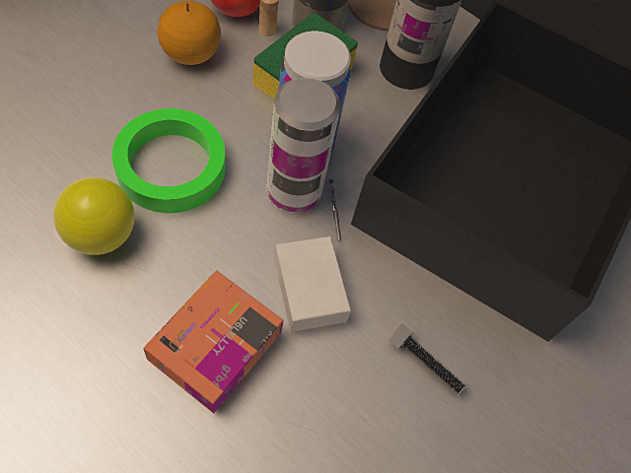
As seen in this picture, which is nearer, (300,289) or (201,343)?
(201,343)

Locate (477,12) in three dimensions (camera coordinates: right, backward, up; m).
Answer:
(0.272, -1.160, 0.376)

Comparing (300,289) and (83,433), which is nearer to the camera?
(83,433)

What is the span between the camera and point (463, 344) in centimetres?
60.4

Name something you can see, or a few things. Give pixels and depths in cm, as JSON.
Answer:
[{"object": "can", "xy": [301, 143], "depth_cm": 55.1}, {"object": "ball", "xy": [94, 216], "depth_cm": 55.5}, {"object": "box", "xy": [311, 284], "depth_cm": 58.6}]

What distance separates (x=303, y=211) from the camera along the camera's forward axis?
64.6 cm

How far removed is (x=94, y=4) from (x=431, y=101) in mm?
386

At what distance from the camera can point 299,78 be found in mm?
559

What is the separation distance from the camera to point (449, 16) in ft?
2.154

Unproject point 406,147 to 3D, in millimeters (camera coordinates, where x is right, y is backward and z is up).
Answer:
(89, -676, 87)

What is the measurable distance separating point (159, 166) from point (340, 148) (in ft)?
0.590

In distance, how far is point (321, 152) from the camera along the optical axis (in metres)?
0.570

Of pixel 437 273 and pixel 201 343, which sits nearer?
pixel 201 343

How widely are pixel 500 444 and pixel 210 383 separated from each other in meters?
0.241

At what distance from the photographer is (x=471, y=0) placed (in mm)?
1153

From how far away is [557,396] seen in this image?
1.937ft

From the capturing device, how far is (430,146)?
2.303ft

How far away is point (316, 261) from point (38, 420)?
0.257 m
